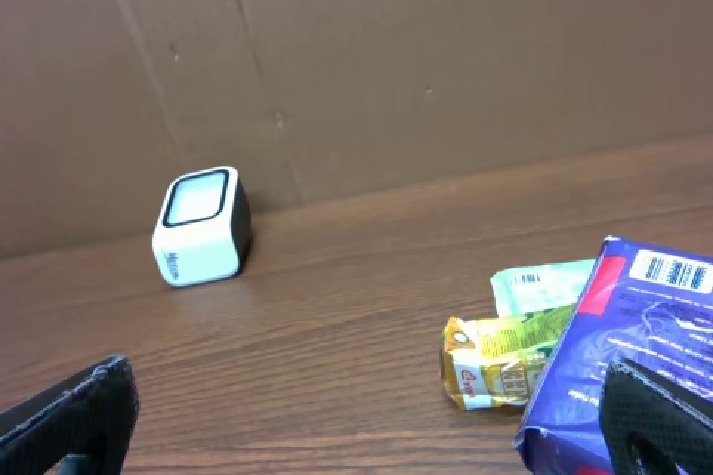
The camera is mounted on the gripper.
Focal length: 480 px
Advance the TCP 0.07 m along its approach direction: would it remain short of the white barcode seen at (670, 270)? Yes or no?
Yes
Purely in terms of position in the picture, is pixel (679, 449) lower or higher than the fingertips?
Lower
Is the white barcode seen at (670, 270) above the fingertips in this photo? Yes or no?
Yes
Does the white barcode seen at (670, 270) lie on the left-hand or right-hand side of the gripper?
Right!
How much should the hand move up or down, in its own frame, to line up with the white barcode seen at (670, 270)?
Down 0.047 m
